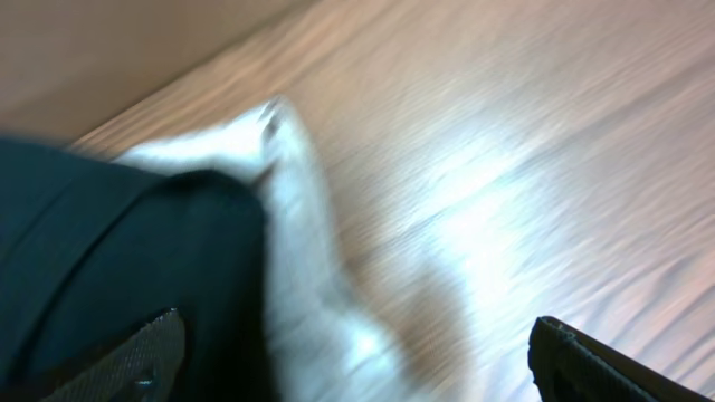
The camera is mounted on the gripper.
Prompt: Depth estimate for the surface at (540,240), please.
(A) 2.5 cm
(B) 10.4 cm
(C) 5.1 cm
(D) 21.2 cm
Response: D

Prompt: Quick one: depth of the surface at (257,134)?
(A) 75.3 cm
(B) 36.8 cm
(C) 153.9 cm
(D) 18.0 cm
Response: D

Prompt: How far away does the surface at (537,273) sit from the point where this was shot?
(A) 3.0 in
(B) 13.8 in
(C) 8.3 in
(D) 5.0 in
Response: C

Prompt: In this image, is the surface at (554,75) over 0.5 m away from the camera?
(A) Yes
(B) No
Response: B

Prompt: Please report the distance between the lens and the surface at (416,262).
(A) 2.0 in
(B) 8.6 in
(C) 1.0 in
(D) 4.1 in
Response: B

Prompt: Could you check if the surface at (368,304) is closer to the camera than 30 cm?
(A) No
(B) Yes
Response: B

